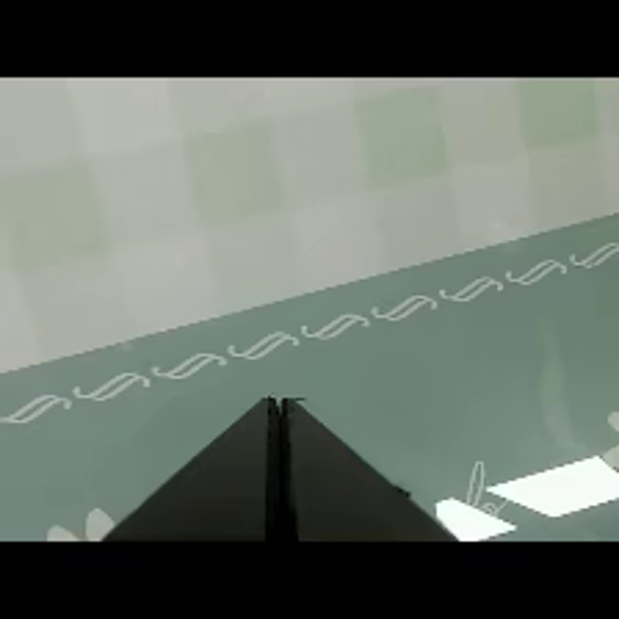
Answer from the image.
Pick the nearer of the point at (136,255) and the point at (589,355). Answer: the point at (136,255)
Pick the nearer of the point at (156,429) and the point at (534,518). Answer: the point at (156,429)
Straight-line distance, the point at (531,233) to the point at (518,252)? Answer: about 0.5 inches
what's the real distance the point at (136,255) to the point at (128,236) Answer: about 0.3 inches
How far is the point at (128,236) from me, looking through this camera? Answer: about 11.2 inches
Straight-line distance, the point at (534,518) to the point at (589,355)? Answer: about 3.6 inches
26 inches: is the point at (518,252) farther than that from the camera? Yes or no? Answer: no
